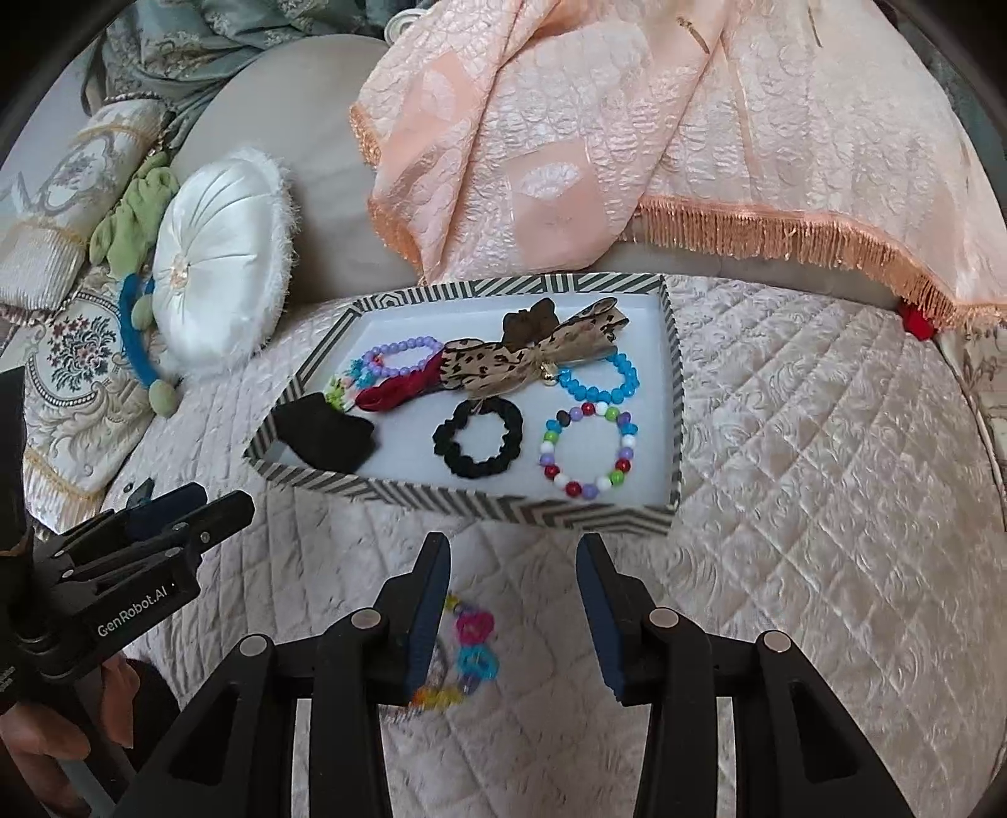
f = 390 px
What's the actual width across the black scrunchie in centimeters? 6.2
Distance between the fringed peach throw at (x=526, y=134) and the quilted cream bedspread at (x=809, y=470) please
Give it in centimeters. 39.3
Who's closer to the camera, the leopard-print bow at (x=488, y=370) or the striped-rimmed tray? striped-rimmed tray
